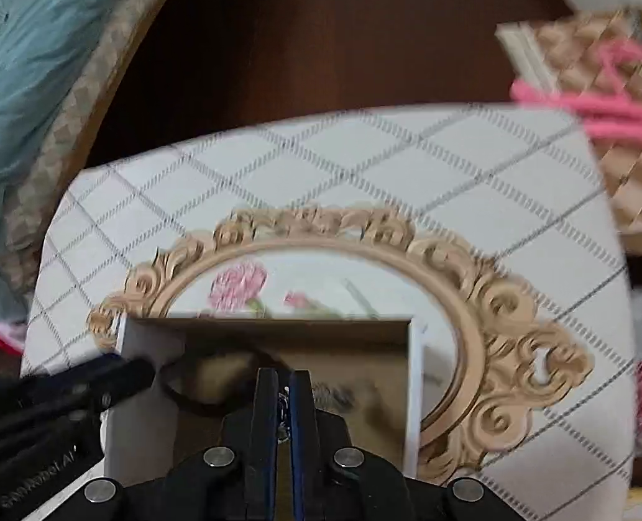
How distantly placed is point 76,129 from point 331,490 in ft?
2.153

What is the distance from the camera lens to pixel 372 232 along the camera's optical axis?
10.67 inches

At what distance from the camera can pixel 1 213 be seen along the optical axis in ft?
1.279

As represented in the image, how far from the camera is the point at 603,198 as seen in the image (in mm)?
232

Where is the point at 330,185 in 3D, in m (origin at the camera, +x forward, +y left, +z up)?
(0.294, -0.008, 0.058)

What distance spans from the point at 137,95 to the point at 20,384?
1310 mm

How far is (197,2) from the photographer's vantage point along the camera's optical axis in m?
1.332

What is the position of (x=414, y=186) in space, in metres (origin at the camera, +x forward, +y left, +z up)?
(0.275, -0.070, 0.055)

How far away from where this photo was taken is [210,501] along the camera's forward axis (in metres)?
0.067

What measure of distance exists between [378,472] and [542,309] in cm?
19.8

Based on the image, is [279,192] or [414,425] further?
[279,192]

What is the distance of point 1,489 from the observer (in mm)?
64

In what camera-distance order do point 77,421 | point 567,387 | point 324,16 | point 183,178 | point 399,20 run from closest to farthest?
point 77,421
point 567,387
point 183,178
point 399,20
point 324,16

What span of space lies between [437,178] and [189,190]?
0.702ft

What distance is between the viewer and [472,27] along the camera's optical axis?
90.5cm

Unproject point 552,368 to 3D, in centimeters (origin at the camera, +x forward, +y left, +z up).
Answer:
(20.6, -15.0, -6.6)

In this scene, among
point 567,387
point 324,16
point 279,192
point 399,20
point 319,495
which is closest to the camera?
point 319,495

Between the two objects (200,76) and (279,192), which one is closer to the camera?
(279,192)

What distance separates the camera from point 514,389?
0.209 metres

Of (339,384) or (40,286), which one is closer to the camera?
(339,384)

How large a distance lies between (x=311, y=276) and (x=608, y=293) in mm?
216

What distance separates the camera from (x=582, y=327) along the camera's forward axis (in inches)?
8.21

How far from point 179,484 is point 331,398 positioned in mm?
176
